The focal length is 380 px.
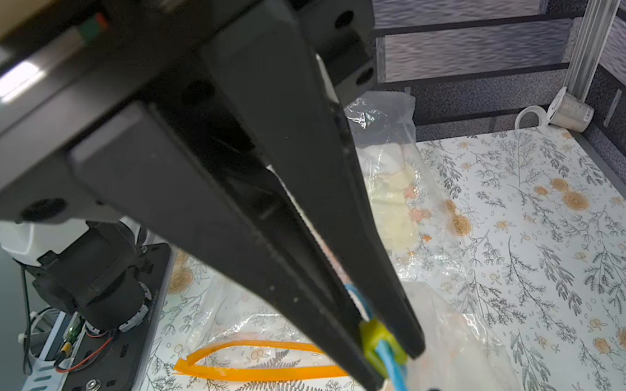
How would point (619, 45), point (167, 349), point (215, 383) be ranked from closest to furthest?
point (215, 383)
point (167, 349)
point (619, 45)

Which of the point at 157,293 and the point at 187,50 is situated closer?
the point at 187,50

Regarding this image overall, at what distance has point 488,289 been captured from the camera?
46.6 cm

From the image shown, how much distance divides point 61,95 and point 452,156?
2.146 feet

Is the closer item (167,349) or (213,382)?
(213,382)

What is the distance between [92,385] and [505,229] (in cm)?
54.6

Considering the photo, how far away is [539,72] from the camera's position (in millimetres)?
655

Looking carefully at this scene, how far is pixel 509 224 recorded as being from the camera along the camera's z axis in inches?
20.88

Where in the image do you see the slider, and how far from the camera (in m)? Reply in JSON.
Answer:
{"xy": [379, 339], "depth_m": 0.090}

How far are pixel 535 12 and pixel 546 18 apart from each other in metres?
0.03

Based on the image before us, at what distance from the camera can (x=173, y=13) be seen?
0.251 ft

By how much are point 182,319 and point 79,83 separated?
489 mm

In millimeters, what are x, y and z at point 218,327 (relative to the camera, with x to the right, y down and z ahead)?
(-109, 153, 503)

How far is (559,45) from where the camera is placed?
0.62 m

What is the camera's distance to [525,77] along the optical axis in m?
0.66

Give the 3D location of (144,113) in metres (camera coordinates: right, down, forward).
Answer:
(-0.029, -0.014, 0.077)

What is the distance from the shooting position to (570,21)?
23.31 inches

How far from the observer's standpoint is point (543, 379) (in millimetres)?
378
